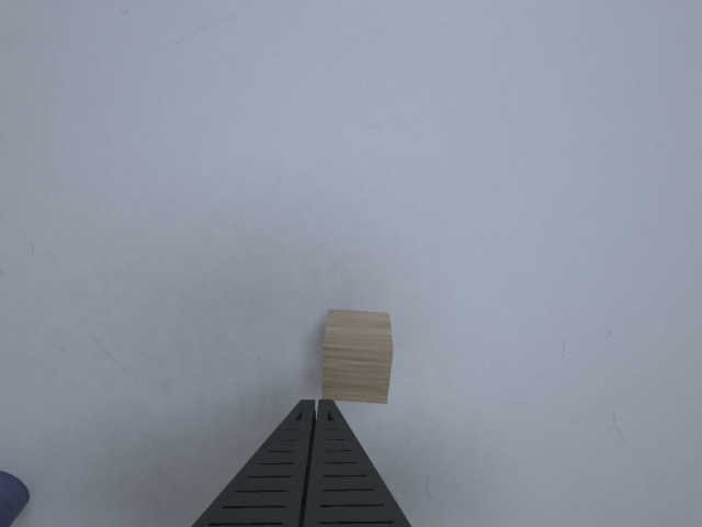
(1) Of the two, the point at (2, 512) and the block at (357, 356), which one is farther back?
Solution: point at (2, 512)
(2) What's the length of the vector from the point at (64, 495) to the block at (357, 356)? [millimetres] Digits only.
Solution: 187
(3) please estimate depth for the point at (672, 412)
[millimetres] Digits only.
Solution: 179
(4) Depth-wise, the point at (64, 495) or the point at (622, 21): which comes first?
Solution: point at (622, 21)
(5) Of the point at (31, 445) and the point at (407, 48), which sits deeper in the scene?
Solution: point at (31, 445)
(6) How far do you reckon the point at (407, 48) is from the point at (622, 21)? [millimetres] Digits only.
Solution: 60
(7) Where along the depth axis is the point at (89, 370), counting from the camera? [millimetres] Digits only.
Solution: 178
